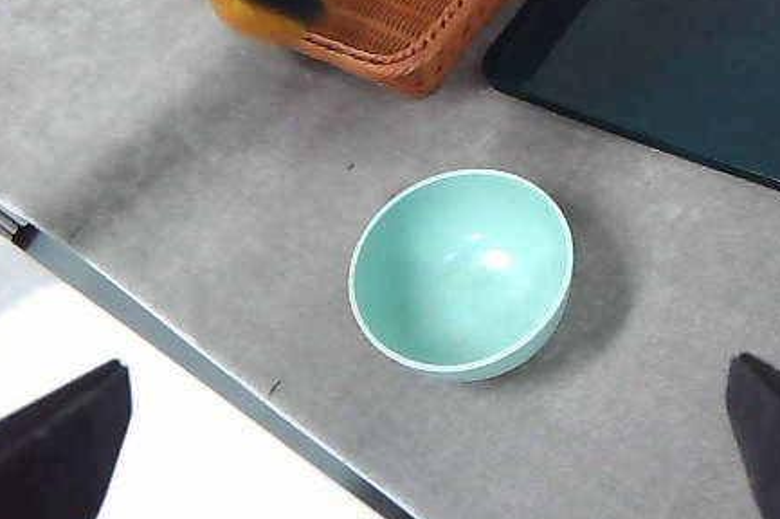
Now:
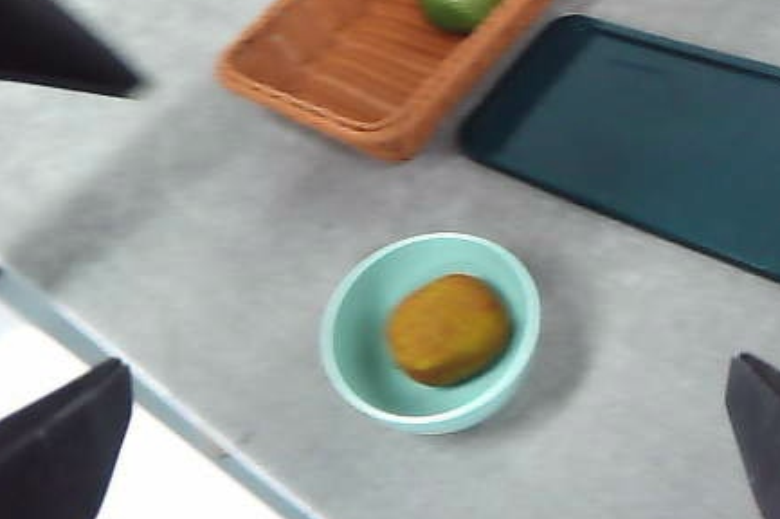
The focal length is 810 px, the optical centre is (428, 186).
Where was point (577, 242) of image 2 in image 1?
[614, 174]
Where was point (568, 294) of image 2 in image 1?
[606, 230]
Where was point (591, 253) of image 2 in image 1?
[630, 185]
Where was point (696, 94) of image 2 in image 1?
[741, 7]
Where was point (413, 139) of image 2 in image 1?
[435, 71]
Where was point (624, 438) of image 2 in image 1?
[669, 380]
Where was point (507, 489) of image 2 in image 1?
[546, 435]
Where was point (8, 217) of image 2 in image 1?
[28, 169]
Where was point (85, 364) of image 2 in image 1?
[112, 317]
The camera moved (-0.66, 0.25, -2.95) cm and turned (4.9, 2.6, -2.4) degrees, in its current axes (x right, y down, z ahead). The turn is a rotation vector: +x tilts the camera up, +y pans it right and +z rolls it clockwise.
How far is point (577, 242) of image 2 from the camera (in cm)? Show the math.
Match in image 1: (614, 174)
Lens distortion: small
Corrected for the turn = (614, 174) rotated by (-4.9, -2.6, 2.4) degrees = (575, 250)
Parallax in y = 250 - 242 = 8 px, too small to triangulate
Depth ~ 52.8 cm
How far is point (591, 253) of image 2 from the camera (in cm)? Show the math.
Match in image 1: (630, 185)
Lens distortion: small
Corrected for the turn = (630, 185) rotated by (-4.9, -2.6, 2.4) degrees = (590, 262)
Parallax in y = 262 - 253 = 9 px, too small to triangulate
Depth ~ 52.1 cm
